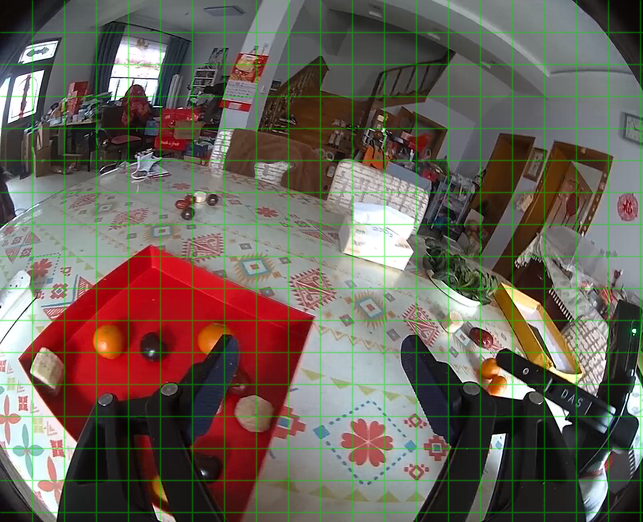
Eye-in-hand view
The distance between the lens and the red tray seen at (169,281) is 0.27 m.
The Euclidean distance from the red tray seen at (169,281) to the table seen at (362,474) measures 0.30 m.
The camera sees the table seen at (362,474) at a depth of 0.16 m.
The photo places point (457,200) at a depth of 3.53 m.
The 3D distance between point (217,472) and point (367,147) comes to 2.69 m.
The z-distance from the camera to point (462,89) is 2.94 m.
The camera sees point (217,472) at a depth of 0.12 m.
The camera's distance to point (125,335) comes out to 0.19 m.
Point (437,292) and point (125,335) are 0.53 m apart.
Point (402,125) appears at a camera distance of 3.83 m.
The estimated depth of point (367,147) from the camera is 2.33 m.
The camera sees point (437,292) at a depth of 0.48 m.
